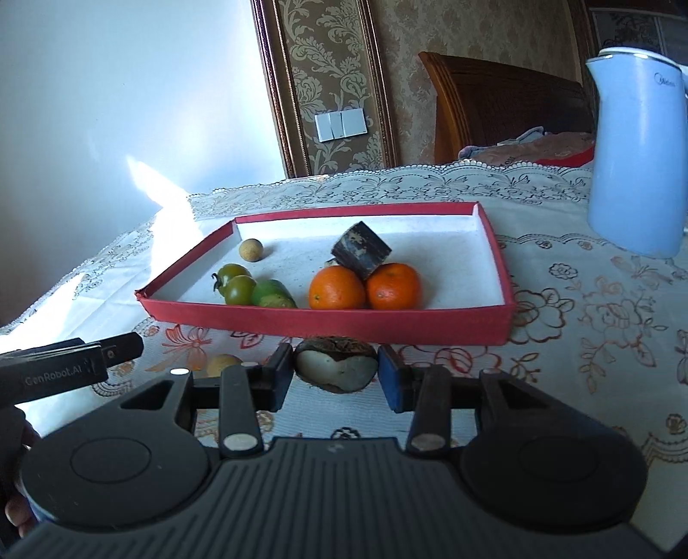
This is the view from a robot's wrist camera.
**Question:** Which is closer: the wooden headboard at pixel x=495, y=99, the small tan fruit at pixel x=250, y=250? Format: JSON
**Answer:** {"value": "small tan fruit"}

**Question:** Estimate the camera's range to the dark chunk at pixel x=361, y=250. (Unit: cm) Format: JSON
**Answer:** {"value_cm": 22.6}

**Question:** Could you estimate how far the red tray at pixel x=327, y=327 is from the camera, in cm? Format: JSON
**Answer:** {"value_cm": 21.7}

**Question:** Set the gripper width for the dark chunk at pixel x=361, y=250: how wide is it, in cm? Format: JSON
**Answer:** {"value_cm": 3.4}

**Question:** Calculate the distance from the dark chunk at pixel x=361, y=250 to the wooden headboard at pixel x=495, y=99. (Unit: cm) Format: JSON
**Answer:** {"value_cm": 137.8}

